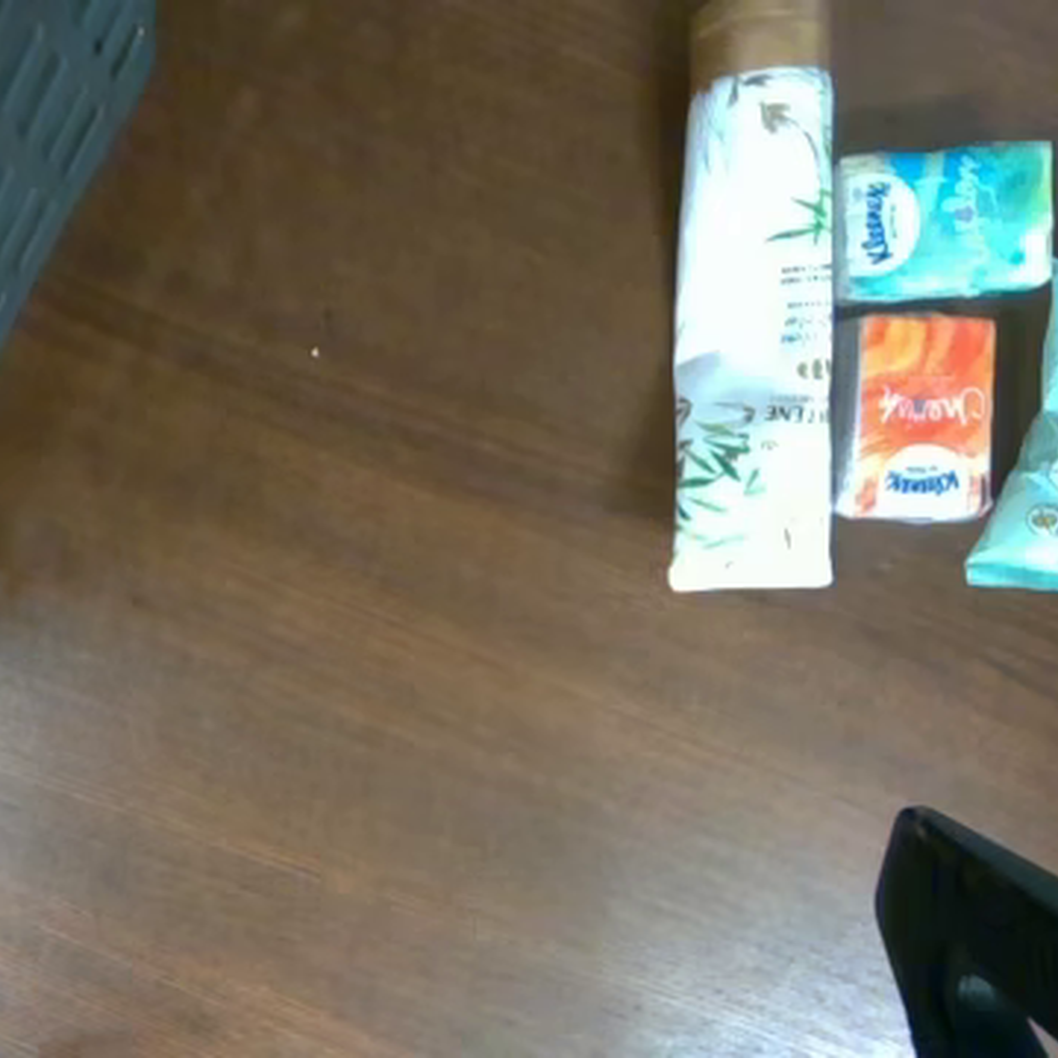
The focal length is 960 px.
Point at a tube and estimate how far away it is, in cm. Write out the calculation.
Location: (756, 189)
Endpoints: (677, 294), (830, 296)
Span in the image = √((830 − 677)² + (296 − 294)²) = 153 px
Physical span ≈ 5.2 cm
Distance from the camera = focal length × physical span / span in the image = 960 × 5.2 / 153 = 32.6 cm
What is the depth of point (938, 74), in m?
0.369
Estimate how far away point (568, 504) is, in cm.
38.0
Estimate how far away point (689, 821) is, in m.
0.387
